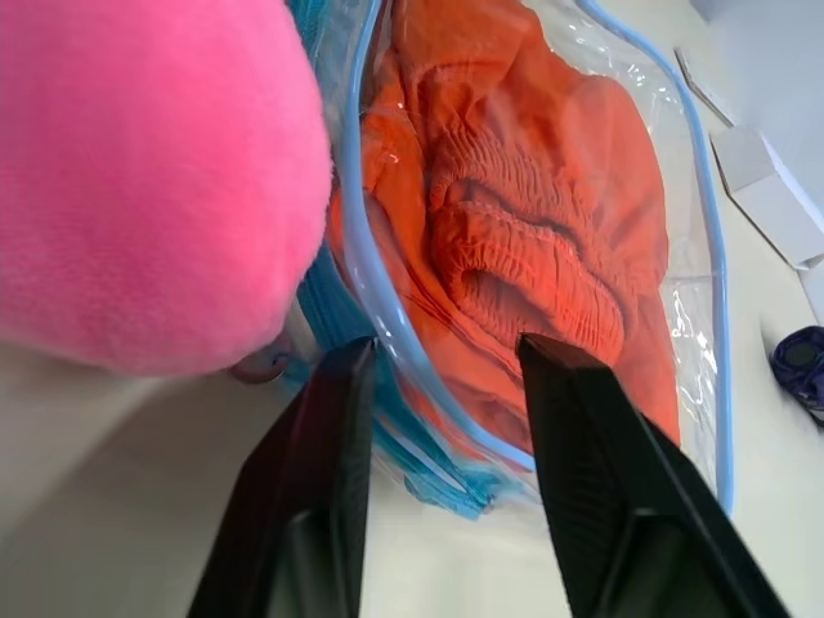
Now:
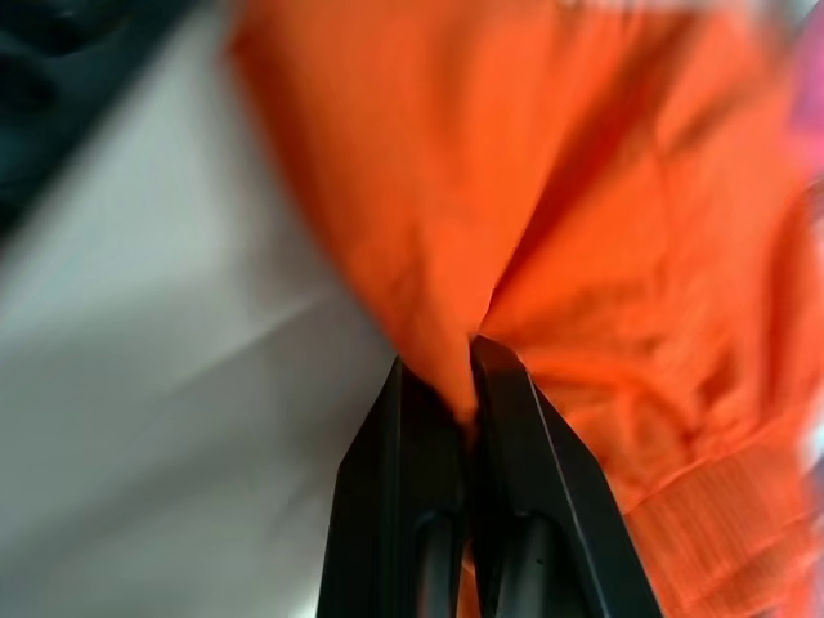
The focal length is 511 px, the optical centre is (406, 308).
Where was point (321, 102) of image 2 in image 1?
out of view
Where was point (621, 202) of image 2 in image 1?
out of view
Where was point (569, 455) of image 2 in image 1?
on the gripper
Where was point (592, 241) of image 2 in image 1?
out of view
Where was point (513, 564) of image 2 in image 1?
on the gripper
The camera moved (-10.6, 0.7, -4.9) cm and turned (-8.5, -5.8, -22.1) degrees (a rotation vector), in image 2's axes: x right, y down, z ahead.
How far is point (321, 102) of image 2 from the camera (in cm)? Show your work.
Match in image 1: out of view, so can't triangulate
Depth by eye ≈ 7.4 cm
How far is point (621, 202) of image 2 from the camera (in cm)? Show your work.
Match in image 1: out of view, so can't triangulate
Depth by eye ≈ 10.8 cm
